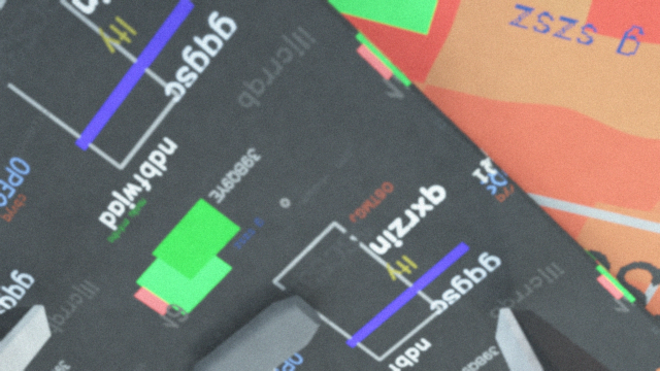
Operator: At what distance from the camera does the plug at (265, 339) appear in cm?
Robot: 12.0 centimetres
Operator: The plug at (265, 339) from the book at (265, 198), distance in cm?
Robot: 3.5 centimetres
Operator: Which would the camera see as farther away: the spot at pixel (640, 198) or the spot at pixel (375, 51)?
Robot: The spot at pixel (640, 198)
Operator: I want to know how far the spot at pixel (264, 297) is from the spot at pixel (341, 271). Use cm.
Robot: 2.1 centimetres
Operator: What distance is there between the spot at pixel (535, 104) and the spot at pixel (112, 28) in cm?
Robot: 9.3 centimetres
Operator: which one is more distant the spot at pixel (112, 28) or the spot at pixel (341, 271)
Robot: The spot at pixel (341, 271)
